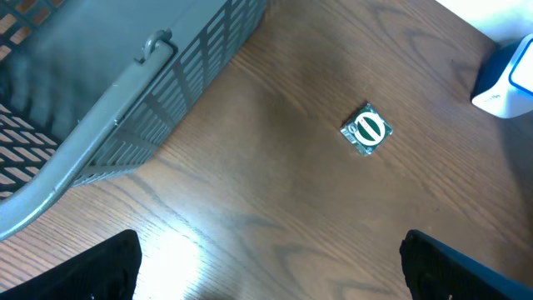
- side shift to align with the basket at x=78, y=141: left by 11.2 cm
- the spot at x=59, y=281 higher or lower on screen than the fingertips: lower
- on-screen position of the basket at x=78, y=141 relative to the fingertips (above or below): above
